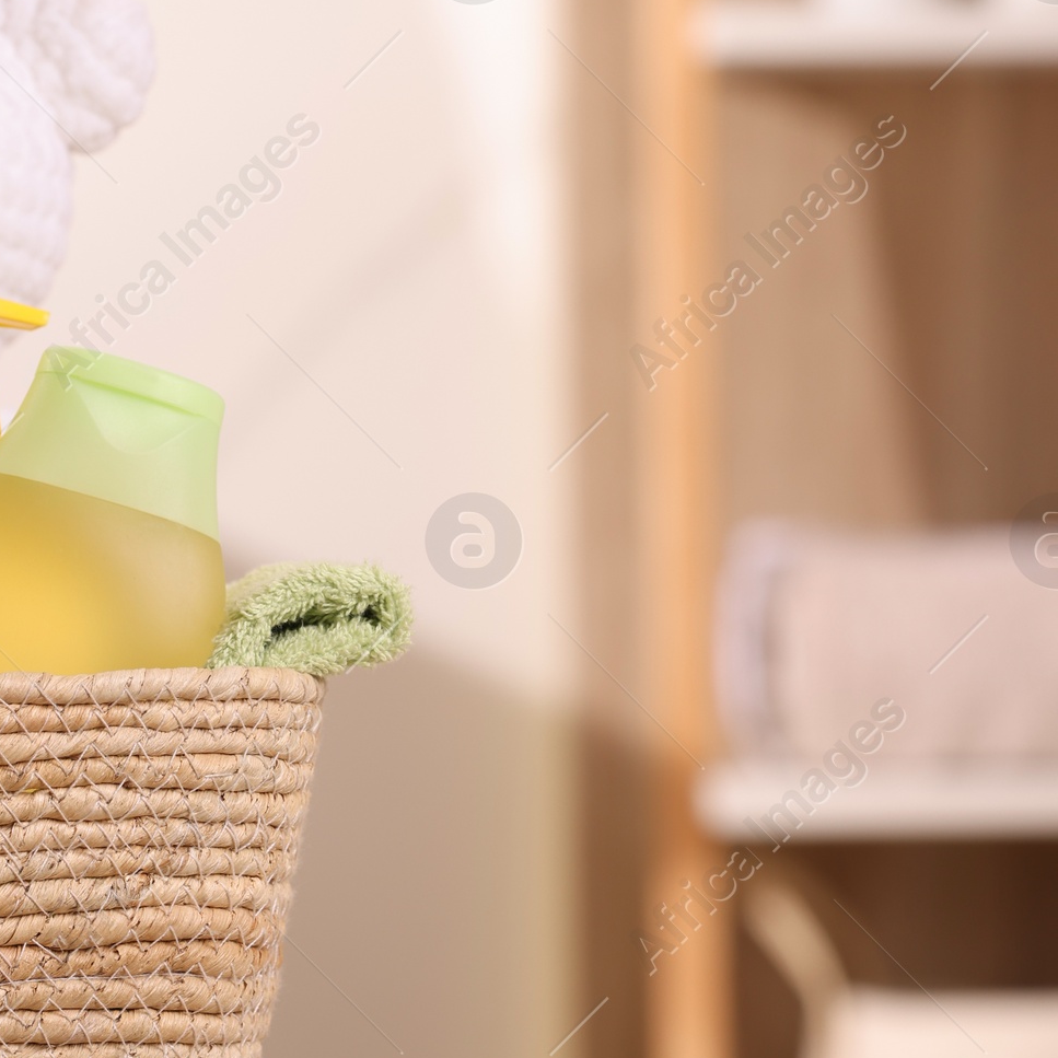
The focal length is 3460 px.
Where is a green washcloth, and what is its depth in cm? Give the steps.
Location: (313, 618)
Edge pixels: (219, 629), (414, 611)
Size in the image = sqrt((414 - 219)^2 + (629 - 611)^2) = 196 px
True size: about 3.9 cm
Distance from the camera = focal length * true size / size in the image = 3460 * 3.9 / 196 = 68.8 cm
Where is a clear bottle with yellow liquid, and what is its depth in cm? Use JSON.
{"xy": [88, 503], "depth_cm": 68.5}
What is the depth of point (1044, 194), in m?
1.104
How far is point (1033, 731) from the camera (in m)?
0.982
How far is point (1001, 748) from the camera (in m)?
0.981
